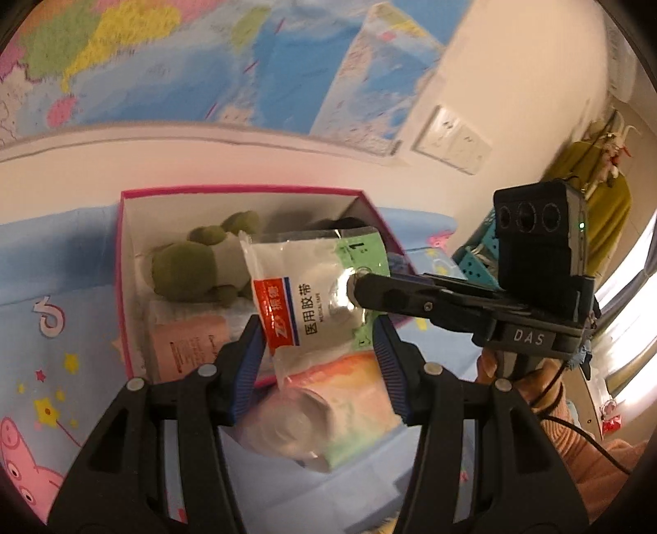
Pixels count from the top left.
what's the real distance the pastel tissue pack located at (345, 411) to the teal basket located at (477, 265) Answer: 31.9 inches
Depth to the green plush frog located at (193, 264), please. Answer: 7.9 inches
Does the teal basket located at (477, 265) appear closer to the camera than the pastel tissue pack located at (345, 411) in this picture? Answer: no
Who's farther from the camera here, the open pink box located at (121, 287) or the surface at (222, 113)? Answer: the surface at (222, 113)
